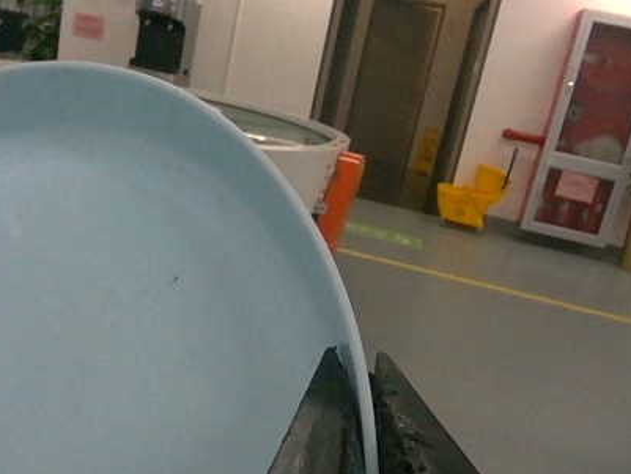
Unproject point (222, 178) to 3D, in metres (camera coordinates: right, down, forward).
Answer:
(-0.018, -0.011, 0.121)

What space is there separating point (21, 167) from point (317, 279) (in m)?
0.09

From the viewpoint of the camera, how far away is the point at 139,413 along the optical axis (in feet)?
0.39

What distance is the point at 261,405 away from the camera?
0.10 m

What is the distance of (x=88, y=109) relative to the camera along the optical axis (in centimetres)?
13.5

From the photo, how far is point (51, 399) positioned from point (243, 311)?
0.142 ft

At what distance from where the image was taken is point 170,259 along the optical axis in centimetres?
12.9

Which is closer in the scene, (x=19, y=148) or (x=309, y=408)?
(x=309, y=408)

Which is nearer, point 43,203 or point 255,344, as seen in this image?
point 255,344

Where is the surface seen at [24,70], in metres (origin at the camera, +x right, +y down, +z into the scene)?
(-0.065, -0.037, 0.137)

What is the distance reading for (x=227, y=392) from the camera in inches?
4.60

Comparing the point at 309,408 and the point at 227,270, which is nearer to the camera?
the point at 309,408

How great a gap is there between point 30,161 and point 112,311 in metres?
0.04

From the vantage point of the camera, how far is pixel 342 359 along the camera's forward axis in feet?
0.32

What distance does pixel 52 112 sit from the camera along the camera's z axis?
139 mm

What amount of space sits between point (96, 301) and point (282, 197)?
0.05m

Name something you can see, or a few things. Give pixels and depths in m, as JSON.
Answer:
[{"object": "blue tray", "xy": [52, 342], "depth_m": 0.129}]

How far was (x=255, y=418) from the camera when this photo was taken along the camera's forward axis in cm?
10.0
